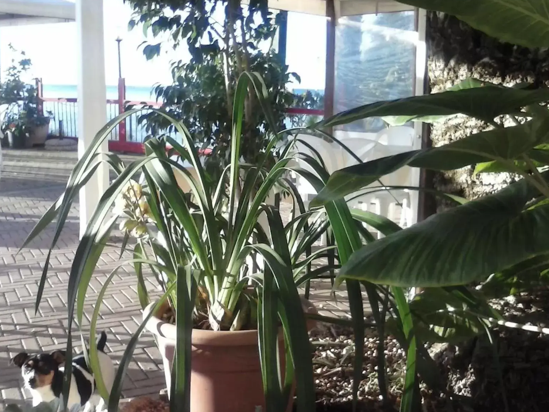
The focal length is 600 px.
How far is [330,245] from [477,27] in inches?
24.4

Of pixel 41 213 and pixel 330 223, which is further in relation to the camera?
pixel 41 213

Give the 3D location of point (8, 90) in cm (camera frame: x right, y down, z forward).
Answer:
(-419, -182, 931)

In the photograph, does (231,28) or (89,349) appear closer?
(89,349)

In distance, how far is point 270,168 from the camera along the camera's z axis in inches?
66.7

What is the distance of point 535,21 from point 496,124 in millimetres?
249

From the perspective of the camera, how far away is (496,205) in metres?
0.78

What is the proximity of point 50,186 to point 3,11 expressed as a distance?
1897 mm

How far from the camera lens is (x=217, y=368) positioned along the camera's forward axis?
129cm

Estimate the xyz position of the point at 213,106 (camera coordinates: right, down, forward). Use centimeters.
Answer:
(-25, -40, 241)

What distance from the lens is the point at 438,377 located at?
3.70ft

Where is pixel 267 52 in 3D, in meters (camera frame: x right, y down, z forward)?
(-0.03, -0.66, 2.57)

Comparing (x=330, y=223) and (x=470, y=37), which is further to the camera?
(x=470, y=37)

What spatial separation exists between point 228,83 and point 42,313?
4.57 ft

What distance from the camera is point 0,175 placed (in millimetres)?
6688

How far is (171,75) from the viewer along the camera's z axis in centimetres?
262

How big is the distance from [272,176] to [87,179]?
0.37m

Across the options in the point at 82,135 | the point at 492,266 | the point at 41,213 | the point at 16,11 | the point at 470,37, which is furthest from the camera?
the point at 16,11

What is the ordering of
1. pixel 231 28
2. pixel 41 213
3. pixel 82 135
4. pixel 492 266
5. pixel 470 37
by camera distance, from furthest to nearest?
pixel 41 213, pixel 82 135, pixel 231 28, pixel 470 37, pixel 492 266

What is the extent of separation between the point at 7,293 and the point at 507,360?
2481mm

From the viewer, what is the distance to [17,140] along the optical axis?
9536 mm

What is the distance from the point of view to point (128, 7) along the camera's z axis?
251 centimetres

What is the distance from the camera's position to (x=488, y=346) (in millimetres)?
1506
